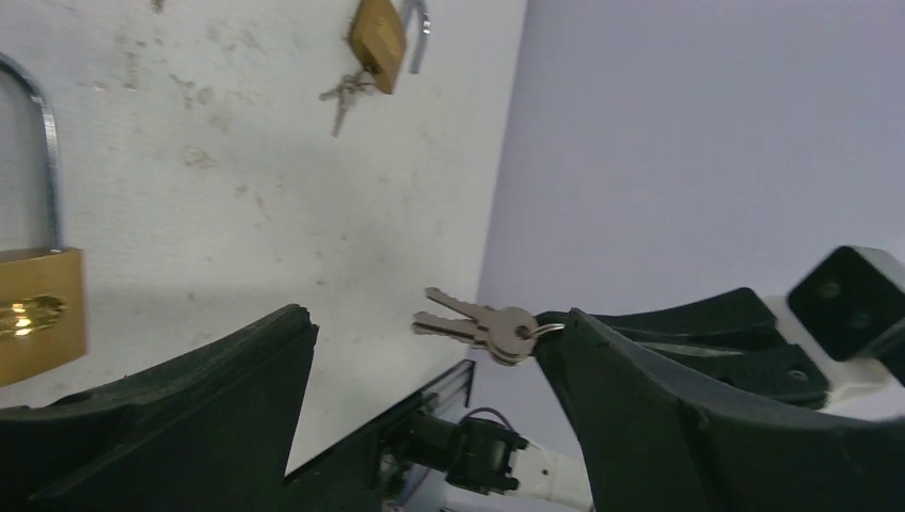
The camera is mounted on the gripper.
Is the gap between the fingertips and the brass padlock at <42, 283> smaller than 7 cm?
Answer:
nope
